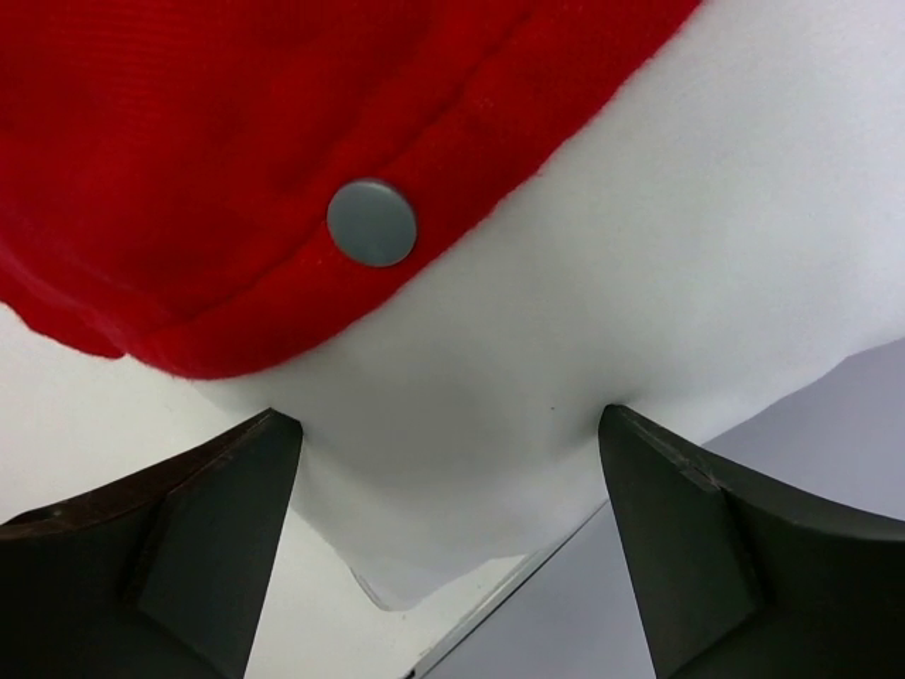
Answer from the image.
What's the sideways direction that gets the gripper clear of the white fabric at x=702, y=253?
left
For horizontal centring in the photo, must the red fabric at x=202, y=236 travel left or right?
right
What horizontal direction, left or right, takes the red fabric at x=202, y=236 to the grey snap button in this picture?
right
